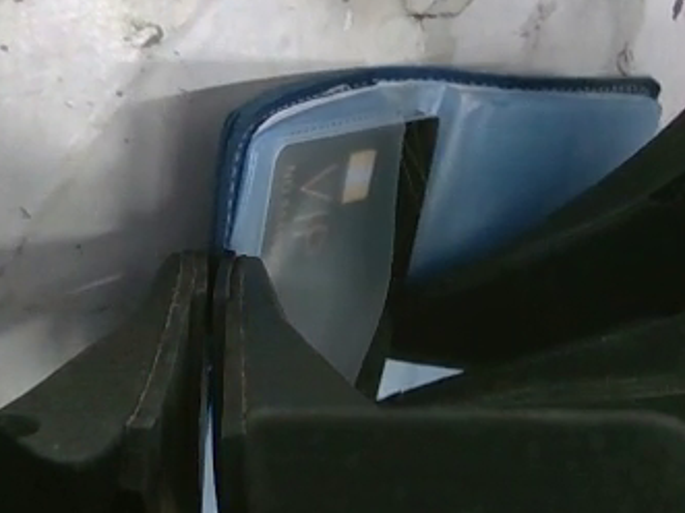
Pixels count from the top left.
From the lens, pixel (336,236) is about 18cm away.
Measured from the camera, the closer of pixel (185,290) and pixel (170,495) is pixel (170,495).
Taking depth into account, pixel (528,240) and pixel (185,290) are 10cm apart.
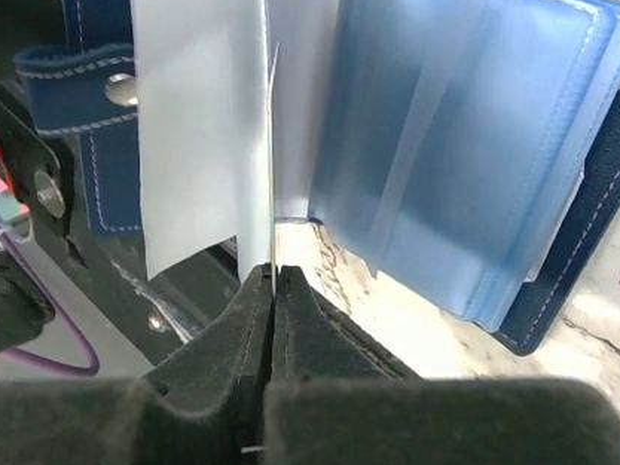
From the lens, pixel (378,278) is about 21cm away.
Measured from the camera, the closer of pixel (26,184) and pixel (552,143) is pixel (552,143).
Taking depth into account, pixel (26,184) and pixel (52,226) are 3cm apart.
